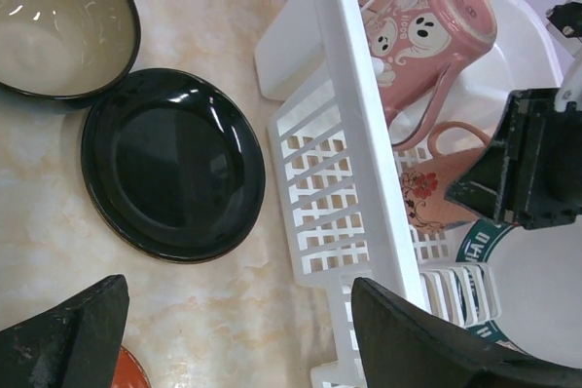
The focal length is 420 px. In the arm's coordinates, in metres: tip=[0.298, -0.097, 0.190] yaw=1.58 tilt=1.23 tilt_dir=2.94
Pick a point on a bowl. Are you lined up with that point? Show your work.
Bowl: pixel (50, 49)
Spot straight below the gripper: (109, 325)
Offset right in the picture: about -0.065 m
Offset up in the picture: about 0.196 m
Picture right, in the arm's axes = (cos(yaw), sin(yaw)) = (cos(1.58), sin(1.58)) = (-0.009, 1.000)
Picture up, in the arm's axes = (-sin(yaw), cos(yaw)) = (-1.000, -0.009)
Move = offset right * picture right + offset up * picture up = -0.065 * (-0.009, 1.000) + 0.196 * (-1.000, -0.009) = (-0.195, -0.067) m
New position = tip + move = (0.298, -0.097) + (-0.195, -0.067) = (0.103, -0.164) m
Distance to move = sqrt((-0.195)^2 + (-0.067)^2) = 0.206 m
Lined up (within 0.02 m)? 0.206 >= 0.02, so no
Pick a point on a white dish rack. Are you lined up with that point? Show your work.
White dish rack: pixel (354, 239)
Spot straight below the gripper: (109, 325)
Offset right in the picture: about 0.140 m
Offset up in the picture: about 0.059 m
Picture right, in the arm's axes = (cos(yaw), sin(yaw)) = (cos(1.58), sin(1.58)) = (-0.009, 1.000)
Picture up, in the arm's axes = (-sin(yaw), cos(yaw)) = (-1.000, -0.009)
Move = offset right * picture right + offset up * picture up = 0.140 * (-0.009, 1.000) + 0.059 * (-1.000, -0.009) = (-0.060, 0.139) m
New position = tip + move = (0.298, -0.097) + (-0.060, 0.139) = (0.238, 0.042) m
Distance to move = sqrt((-0.060)^2 + 0.139^2) = 0.151 m
Lined up (within 0.02 m)? 0.151 >= 0.02, so no
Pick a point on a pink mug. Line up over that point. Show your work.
Pink mug: pixel (431, 36)
Spot straight below the gripper: (109, 325)
Offset right in the picture: about 0.188 m
Offset up in the picture: about 0.215 m
Picture right, in the arm's axes = (cos(yaw), sin(yaw)) = (cos(1.58), sin(1.58)) = (-0.009, 1.000)
Picture up, in the arm's axes = (-sin(yaw), cos(yaw)) = (-1.000, -0.009)
Move = offset right * picture right + offset up * picture up = 0.188 * (-0.009, 1.000) + 0.215 * (-1.000, -0.009) = (-0.217, 0.186) m
New position = tip + move = (0.298, -0.097) + (-0.217, 0.186) = (0.081, 0.089) m
Distance to move = sqrt((-0.217)^2 + 0.186^2) = 0.286 m
Lined up already (within 0.02 m)? 0.286 >= 0.02, so no
